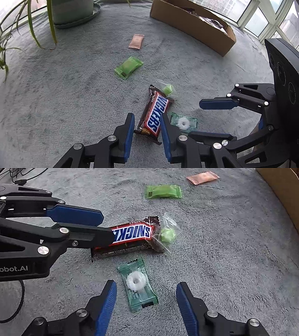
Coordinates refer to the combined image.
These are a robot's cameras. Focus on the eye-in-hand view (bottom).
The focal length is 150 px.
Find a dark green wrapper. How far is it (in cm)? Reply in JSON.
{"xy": [137, 284], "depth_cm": 13.3}
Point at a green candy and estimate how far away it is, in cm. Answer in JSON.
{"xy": [168, 234], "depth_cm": 14.6}
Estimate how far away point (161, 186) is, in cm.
18.9
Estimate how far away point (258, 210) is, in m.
0.157
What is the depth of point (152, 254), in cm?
15.0
